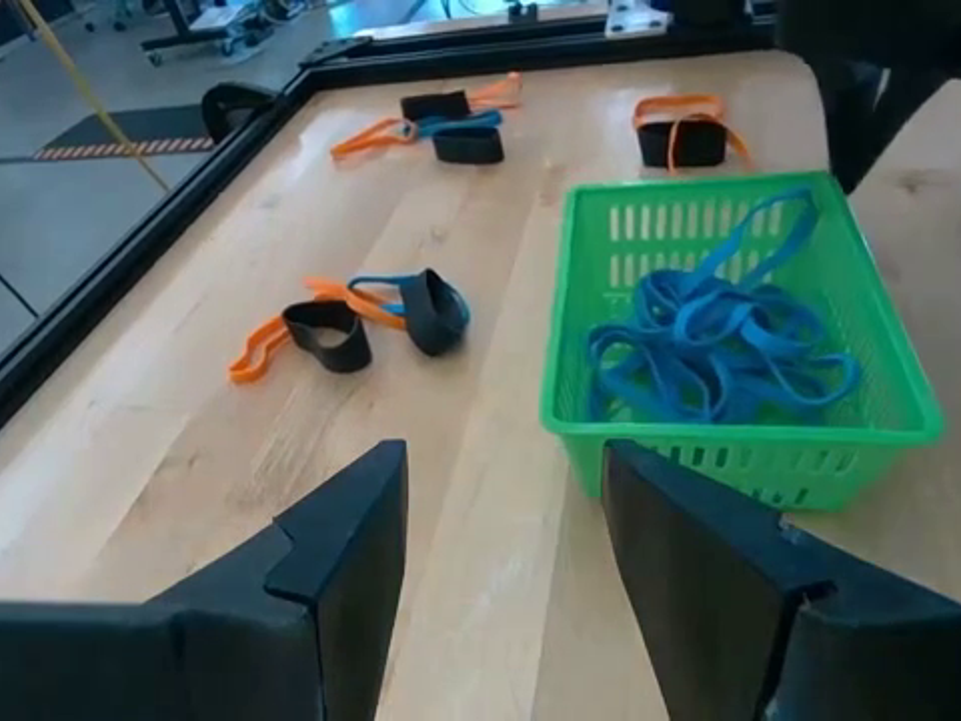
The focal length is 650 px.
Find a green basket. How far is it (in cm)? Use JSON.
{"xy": [649, 227], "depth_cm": 29.7}
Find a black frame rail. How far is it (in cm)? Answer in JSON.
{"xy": [551, 43], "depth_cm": 56.4}
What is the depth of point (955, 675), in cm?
4.2
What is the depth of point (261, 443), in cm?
30.2
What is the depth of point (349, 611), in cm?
6.9
